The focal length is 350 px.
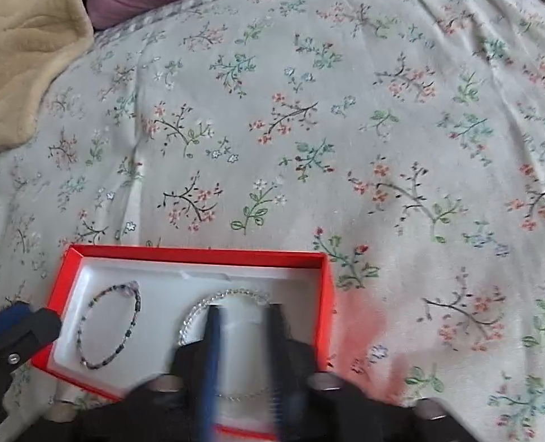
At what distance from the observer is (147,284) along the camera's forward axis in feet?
0.689

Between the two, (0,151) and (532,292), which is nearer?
(532,292)

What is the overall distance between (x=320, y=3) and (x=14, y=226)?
0.443 metres

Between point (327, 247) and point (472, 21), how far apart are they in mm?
276

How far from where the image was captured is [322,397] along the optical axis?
0.075 m

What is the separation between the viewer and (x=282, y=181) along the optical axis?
10.38 inches

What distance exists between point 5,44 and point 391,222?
0.686m

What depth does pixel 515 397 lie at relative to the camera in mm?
144

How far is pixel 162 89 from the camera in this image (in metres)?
0.332

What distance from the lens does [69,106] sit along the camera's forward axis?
1.253 ft

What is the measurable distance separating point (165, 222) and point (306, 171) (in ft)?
0.394

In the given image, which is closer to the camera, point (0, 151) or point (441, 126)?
point (441, 126)

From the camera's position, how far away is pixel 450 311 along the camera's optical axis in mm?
185

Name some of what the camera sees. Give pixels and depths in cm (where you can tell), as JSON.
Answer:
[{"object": "beaded green-blue bracelet", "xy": [87, 332]}, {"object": "red box", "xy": [326, 298], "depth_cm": 16.9}, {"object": "silver sparkly bracelet", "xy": [239, 297]}]

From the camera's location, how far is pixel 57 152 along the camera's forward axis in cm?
37.0

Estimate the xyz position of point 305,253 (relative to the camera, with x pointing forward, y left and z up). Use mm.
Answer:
(173, -17, -16)

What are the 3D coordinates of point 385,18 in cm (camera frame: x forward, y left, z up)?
(29.3, -11.6, 20.2)

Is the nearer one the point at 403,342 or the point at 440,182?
the point at 403,342
